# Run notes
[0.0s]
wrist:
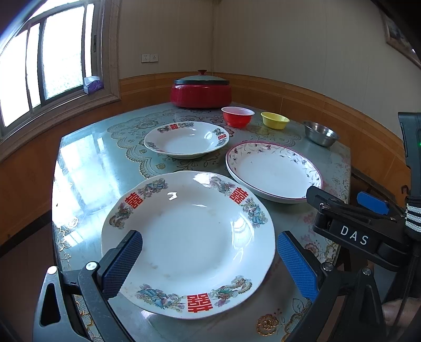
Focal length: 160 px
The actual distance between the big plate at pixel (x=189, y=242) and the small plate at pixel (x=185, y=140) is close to 11.5 inches.
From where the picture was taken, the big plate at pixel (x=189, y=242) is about 7.5 inches away.
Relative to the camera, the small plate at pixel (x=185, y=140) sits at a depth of 16.2 inches.
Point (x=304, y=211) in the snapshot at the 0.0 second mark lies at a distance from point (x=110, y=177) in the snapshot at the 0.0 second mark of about 15.2 inches.
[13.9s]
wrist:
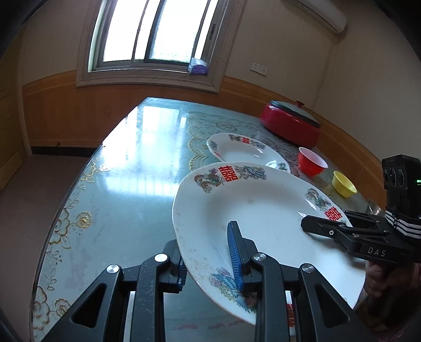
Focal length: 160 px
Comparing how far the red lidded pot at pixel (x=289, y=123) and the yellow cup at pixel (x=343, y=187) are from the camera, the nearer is the yellow cup.
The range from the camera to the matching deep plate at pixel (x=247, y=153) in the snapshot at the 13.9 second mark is 16.3 inches.
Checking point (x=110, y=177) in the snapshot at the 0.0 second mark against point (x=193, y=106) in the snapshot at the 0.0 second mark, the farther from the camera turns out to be point (x=193, y=106) in the snapshot at the 0.0 second mark.
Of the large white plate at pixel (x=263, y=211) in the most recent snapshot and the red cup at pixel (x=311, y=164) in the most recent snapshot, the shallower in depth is the large white plate.
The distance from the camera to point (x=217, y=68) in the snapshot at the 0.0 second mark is 62.0 inches.
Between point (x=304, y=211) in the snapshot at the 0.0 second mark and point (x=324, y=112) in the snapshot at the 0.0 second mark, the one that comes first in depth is point (x=304, y=211) in the snapshot at the 0.0 second mark.
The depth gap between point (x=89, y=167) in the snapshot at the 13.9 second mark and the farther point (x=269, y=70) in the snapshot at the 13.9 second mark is 36.7 inches.
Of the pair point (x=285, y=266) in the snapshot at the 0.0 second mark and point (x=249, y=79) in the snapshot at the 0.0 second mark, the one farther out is point (x=249, y=79) in the snapshot at the 0.0 second mark.
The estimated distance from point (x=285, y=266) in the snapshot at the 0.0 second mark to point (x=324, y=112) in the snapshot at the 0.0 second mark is 55.8 inches.
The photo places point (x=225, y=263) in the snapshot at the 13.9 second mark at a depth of 4.0 inches.
